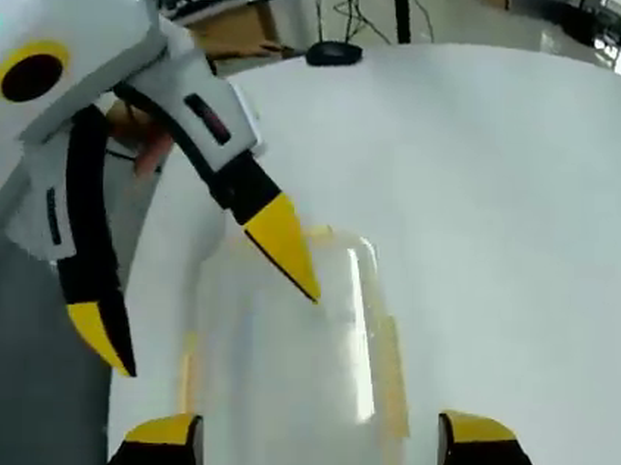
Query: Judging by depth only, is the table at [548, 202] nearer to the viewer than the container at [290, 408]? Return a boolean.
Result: false
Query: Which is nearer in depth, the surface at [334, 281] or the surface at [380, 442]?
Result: surface at [380, 442]
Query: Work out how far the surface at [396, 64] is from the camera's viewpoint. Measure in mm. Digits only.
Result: 450
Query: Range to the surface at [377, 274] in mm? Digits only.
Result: 239
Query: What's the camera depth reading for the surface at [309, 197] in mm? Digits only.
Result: 301
